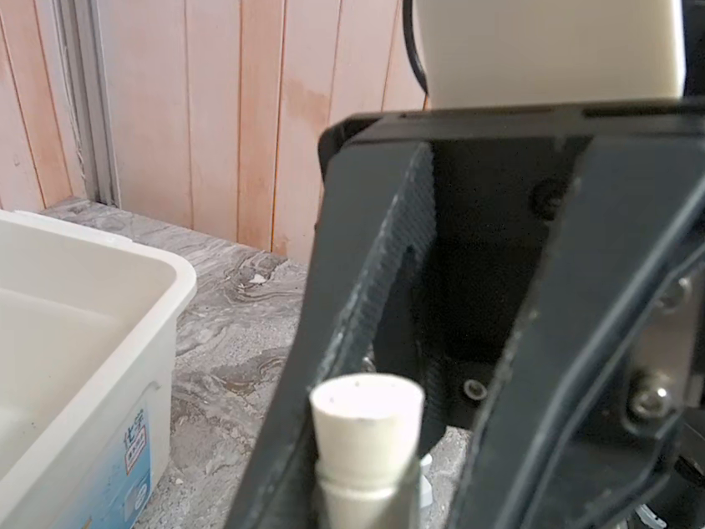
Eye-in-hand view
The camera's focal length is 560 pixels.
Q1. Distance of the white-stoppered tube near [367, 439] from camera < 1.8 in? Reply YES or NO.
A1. NO

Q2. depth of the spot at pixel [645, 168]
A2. 3.6 in

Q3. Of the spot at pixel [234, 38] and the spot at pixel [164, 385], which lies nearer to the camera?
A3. The spot at pixel [164, 385]

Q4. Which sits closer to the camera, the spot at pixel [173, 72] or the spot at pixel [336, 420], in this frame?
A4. The spot at pixel [336, 420]

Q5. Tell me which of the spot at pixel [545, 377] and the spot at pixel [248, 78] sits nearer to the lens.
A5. The spot at pixel [545, 377]

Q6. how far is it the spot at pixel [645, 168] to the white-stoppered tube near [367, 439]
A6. 2.4 in

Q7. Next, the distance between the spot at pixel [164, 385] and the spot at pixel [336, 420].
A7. 14.1 in

